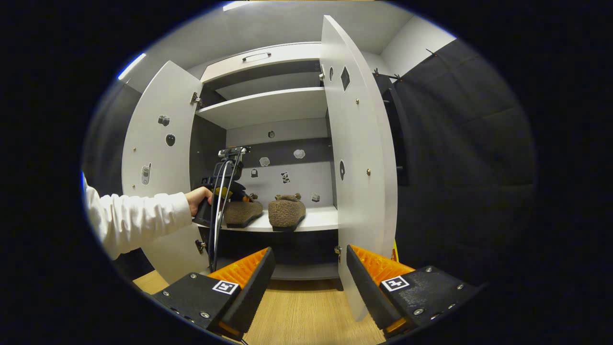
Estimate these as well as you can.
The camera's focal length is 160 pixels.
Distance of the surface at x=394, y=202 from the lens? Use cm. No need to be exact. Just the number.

12

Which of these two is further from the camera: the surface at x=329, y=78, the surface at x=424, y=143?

surface at x=424, y=143

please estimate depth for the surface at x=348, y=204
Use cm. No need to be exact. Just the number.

26

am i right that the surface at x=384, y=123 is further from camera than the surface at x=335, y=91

No.

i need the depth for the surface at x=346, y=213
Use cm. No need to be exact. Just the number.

27

